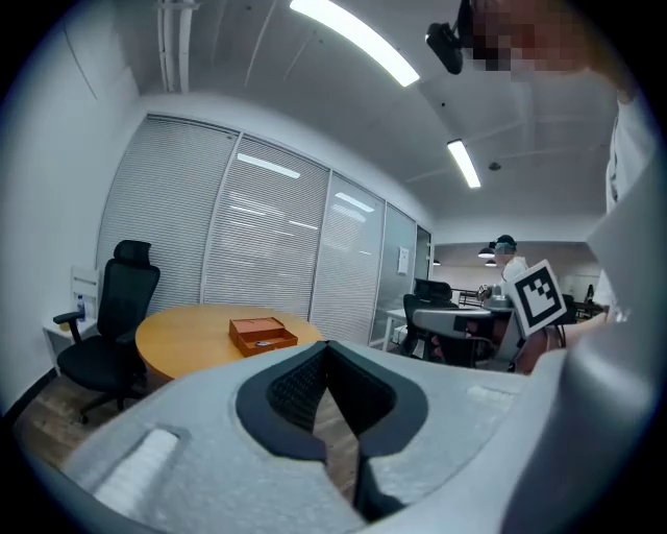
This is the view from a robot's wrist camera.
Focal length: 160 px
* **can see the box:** yes
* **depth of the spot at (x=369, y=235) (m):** 2.23
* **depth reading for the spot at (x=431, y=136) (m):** 1.93
